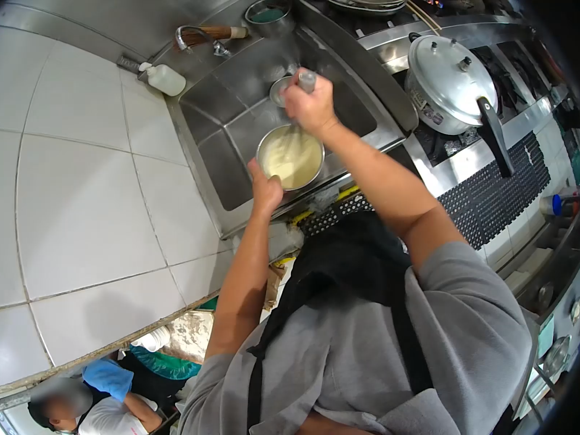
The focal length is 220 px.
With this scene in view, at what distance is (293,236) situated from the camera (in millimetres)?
1300

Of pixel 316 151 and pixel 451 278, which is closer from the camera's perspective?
pixel 451 278

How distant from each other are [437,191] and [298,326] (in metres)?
0.530

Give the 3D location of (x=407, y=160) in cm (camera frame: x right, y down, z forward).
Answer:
(33.8, -16.3, 55.7)

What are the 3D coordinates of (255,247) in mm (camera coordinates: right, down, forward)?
(-70, 63, 453)

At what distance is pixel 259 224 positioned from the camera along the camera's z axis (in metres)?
0.461

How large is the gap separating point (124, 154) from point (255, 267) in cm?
41.1

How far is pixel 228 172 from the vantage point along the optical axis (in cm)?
89.0

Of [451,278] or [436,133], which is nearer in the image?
[451,278]

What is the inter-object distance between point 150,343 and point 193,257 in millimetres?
358

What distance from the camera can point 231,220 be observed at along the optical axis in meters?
0.658

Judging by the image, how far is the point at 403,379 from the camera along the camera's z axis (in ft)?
0.417

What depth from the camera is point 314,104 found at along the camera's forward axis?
0.294m

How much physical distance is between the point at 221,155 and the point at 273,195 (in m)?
0.572

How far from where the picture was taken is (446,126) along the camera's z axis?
434 millimetres

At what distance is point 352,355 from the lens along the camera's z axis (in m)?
0.179

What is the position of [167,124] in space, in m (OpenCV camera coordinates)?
(-0.407, -0.325, 0.633)

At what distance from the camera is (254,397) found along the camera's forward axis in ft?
0.582

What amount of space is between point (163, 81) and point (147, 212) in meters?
0.491

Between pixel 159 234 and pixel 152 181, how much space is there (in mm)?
145
